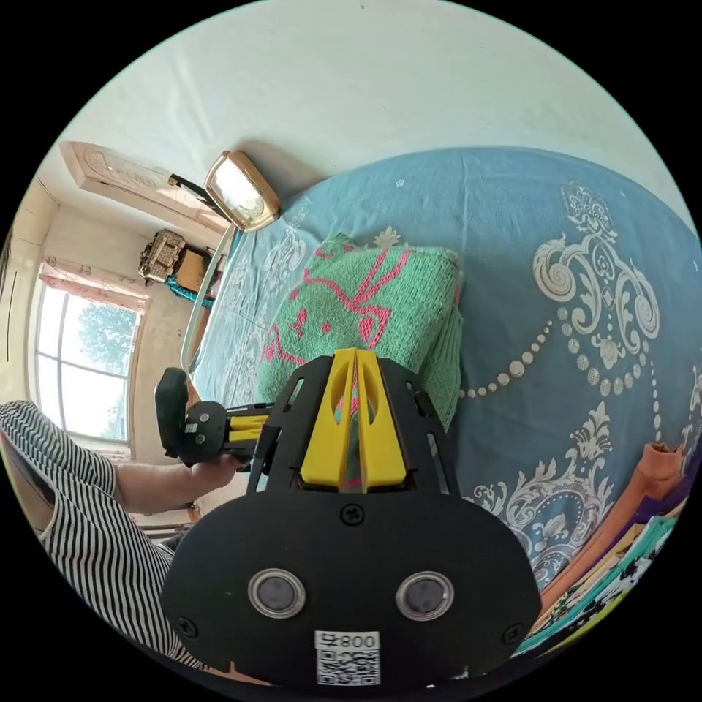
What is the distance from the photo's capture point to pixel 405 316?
197mm

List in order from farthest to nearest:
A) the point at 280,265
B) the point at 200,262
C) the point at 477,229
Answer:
the point at 200,262 → the point at 280,265 → the point at 477,229

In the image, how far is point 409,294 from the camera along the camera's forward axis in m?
0.201

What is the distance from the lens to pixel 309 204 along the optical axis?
51.4cm

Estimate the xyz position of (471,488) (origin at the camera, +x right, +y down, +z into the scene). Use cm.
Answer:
(13.8, 15.5, 18.6)

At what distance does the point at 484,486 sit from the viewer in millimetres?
178

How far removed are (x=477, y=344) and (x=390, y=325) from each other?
4.45 inches

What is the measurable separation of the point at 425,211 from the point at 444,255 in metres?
0.181

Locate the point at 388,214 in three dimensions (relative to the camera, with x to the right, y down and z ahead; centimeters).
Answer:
(6.6, -26.8, 33.2)

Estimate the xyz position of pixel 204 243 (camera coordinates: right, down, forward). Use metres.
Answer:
(-1.469, -1.106, 1.506)

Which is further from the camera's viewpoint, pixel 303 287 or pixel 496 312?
pixel 303 287

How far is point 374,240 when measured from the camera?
34.2cm

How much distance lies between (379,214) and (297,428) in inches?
16.32

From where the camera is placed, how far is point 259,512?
0.042 metres

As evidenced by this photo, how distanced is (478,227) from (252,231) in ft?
2.927

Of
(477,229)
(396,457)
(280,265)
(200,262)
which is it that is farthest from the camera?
(200,262)

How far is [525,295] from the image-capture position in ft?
0.624

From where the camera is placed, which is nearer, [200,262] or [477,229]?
[477,229]

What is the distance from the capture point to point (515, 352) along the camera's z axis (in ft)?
0.626

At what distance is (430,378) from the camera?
7.64 inches

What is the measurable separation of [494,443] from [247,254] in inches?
37.81

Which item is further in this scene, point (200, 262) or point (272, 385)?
point (200, 262)

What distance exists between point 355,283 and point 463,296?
14.2 cm
